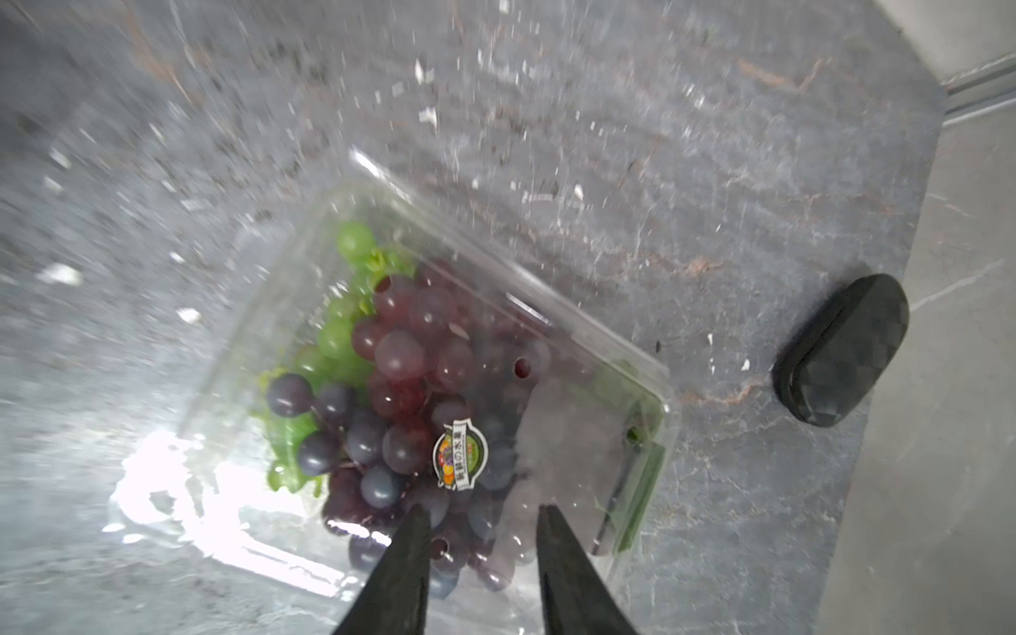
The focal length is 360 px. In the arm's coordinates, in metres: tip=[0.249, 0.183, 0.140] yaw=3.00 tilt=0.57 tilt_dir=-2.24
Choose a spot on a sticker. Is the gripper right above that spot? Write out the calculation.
Sticker: pixel (460, 448)
Going straight down, the gripper lands at: (454, 459)
Offset right in the picture ≈ 0.003 m
Offset up in the picture ≈ 0.003 m
Picture right, in the arm's axes = (cos(yaw), sin(yaw)) = (cos(3.00), sin(3.00)) = (-0.990, 0.141)
Picture up, in the arm's axes = (-sin(yaw), cos(yaw)) = (-0.141, -0.990)
Move = offset right · picture right + offset up · picture up = 0.003 · (-0.990, 0.141) + 0.003 · (-0.141, -0.990) = (-0.003, -0.003) m
Target = tip + move = (0.249, 0.183) + (-0.003, -0.003) = (0.246, 0.180) m
Length of the move = √((-0.003)² + (-0.003)²) = 0.004 m
Lined up (within 0.02 m)? 0.004 < 0.02, so yes
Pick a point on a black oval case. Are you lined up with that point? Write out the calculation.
Black oval case: pixel (831, 366)
Going straight down, the gripper lands at: (454, 459)
Offset right in the picture ≈ 0.335 m
Offset up in the picture ≈ 0.021 m
Picture right, in the arm's axes = (cos(yaw), sin(yaw)) = (cos(3.00), sin(3.00)) = (-0.990, 0.141)
Picture up, in the arm's axes = (-sin(yaw), cos(yaw)) = (-0.141, -0.990)
Move = offset right · picture right + offset up · picture up = 0.335 · (-0.990, 0.141) + 0.021 · (-0.141, -0.990) = (-0.335, 0.026) m
Target = tip + move = (0.249, 0.183) + (-0.335, 0.026) = (-0.086, 0.209) m
Length of the move = √((-0.335)² + 0.026²) = 0.336 m
Lined up (within 0.02 m)? 0.336 ≥ 0.02, so no
